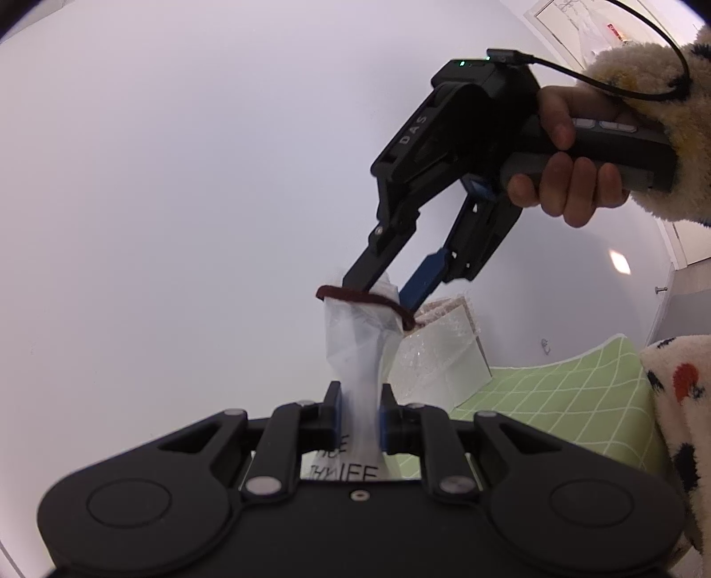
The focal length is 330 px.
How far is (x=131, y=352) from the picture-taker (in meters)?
0.456

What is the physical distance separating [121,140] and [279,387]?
23.23 inches

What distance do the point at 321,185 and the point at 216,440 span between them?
59.5 cm

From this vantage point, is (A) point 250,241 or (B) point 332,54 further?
(B) point 332,54

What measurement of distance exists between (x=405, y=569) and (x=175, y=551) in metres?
0.038

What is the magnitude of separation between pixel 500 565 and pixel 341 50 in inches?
36.08

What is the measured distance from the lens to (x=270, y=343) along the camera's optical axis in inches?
20.70

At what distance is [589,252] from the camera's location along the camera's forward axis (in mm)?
1025

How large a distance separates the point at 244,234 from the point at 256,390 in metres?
0.269

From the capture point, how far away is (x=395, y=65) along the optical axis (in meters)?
0.703

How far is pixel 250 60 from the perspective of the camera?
22.06 inches

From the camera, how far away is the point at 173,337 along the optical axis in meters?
0.479

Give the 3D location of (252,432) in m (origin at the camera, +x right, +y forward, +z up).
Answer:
(-0.034, 0.090, -0.039)

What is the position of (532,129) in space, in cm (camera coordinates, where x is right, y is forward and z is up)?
(12.0, 18.8, 12.5)

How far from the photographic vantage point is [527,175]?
19.7cm

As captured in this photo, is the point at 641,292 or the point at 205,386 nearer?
the point at 205,386

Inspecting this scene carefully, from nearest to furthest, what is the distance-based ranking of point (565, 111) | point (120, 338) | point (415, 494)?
point (415, 494) < point (565, 111) < point (120, 338)

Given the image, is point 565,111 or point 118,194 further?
point 118,194

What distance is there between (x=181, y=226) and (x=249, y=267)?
5.97 inches

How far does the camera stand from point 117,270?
472 millimetres

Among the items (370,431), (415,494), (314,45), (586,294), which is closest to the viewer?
(415,494)

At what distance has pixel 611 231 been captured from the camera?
1.182 m

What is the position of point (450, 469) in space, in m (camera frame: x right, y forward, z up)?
(0.019, 0.066, -0.037)
